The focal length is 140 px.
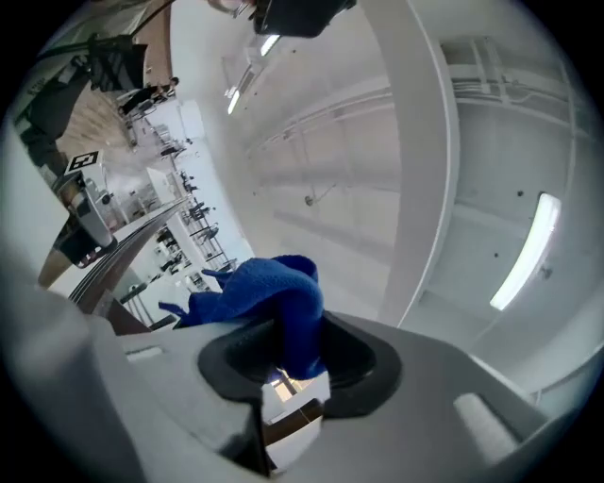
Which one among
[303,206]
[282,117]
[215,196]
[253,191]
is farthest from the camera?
[215,196]

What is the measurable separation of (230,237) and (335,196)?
20.700 ft

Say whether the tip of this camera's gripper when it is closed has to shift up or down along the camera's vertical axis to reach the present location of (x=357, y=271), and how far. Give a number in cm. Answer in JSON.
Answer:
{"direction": "down", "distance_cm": 71.6}

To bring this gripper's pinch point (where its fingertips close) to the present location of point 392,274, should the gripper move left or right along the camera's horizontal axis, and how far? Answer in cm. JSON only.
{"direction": "right", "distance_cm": 59.3}

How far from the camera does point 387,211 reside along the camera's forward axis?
216.7cm

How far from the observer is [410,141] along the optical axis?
0.436 metres

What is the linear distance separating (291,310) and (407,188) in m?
0.718

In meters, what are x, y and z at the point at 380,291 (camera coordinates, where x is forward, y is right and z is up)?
(3.064, 1.868, -1.231)

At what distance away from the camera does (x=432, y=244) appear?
21.72 inches

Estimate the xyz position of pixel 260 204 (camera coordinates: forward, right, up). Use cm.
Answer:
(584.3, -182.4, 155.7)

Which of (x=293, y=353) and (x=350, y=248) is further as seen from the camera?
(x=350, y=248)

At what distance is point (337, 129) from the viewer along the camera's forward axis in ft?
6.748

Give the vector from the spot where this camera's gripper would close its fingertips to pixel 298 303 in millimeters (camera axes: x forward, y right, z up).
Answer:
(6, 4, 1)

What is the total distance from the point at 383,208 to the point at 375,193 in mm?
292

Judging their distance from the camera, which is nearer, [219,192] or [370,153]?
[370,153]

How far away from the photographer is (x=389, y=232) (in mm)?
2317

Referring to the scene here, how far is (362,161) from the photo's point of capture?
2052 mm

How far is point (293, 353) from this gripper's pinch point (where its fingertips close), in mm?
53

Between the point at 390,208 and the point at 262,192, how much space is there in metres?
4.801

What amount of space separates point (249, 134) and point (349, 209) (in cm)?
439.3

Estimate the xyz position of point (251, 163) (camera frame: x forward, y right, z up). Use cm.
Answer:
(505.0, -202.0, 304.1)

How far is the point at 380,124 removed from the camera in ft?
4.920

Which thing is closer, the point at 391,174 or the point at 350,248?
the point at 391,174

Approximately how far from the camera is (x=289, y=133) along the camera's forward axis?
9.398 feet

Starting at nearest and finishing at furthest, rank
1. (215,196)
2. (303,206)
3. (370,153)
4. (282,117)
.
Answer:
(370,153)
(282,117)
(303,206)
(215,196)

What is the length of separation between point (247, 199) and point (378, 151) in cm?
565.6

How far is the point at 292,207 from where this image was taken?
14.460ft
